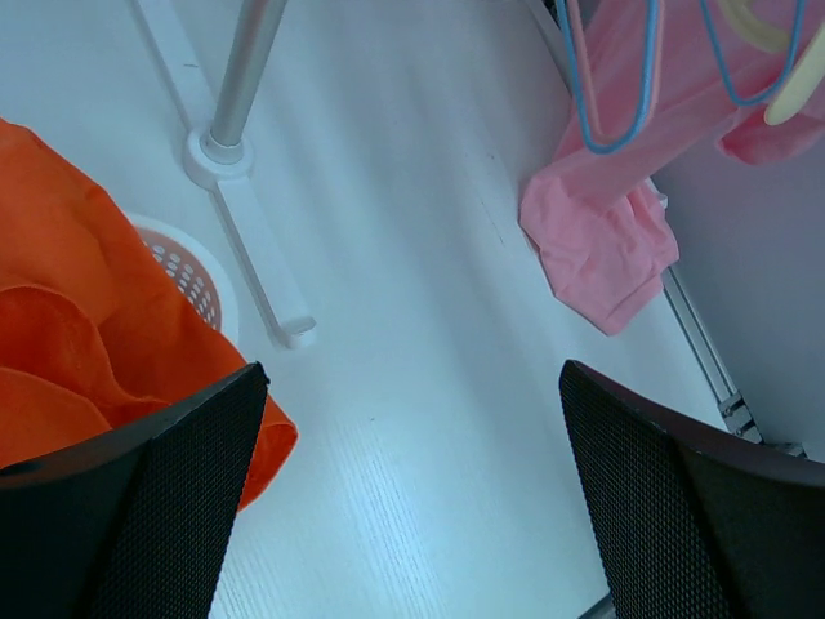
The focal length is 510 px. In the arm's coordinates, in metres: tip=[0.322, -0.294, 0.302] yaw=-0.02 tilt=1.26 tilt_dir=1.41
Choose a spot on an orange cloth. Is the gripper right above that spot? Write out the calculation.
Orange cloth: at (152, 357)
Spot straight below the gripper: (293, 438)
Offset right in the picture ≈ -0.090 m
Offset up in the picture ≈ 0.052 m
Picture right, in the arm's axes = (cos(yaw), sin(yaw)) = (cos(-0.02), sin(-0.02)) = (1.000, -0.020)
Picture up, in the arm's axes = (-sin(yaw), cos(yaw)) = (0.020, 1.000)
Move = offset right × picture right + offset up × picture up = -0.090 × (1.000, -0.020) + 0.052 × (0.020, 1.000) = (-0.089, 0.054) m
New position = tip + move = (0.322, -0.294) + (-0.089, 0.054) = (0.233, -0.240) m
Distance to move = √((-0.089)² + 0.054²) = 0.104 m
Lined up (within 0.02 m)? 0.104 ≥ 0.02, so no
